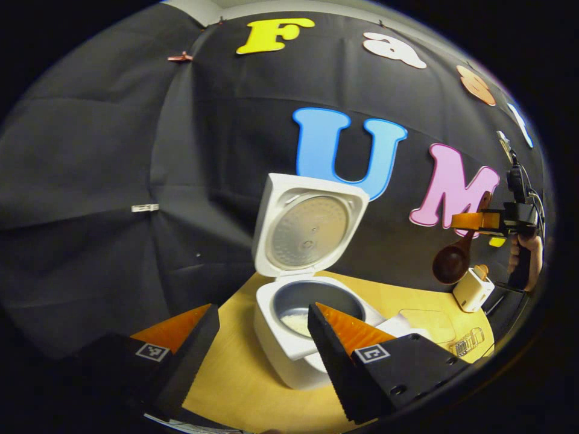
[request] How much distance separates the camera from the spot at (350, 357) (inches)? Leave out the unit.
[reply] 2.7
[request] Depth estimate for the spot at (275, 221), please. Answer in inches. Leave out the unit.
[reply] 13.1
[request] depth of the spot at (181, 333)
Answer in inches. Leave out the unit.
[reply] 3.3
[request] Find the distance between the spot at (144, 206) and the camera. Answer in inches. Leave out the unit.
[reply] 19.5
